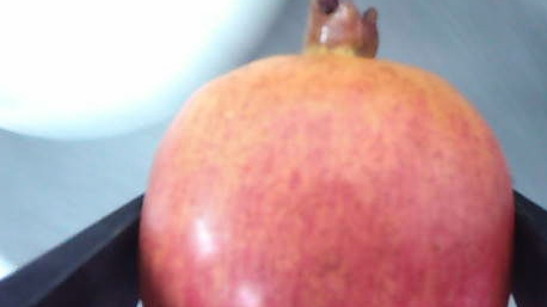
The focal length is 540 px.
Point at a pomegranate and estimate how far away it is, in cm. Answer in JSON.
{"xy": [327, 225], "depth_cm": 8.1}
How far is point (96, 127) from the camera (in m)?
0.208
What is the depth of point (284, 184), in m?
0.083
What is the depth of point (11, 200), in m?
0.219
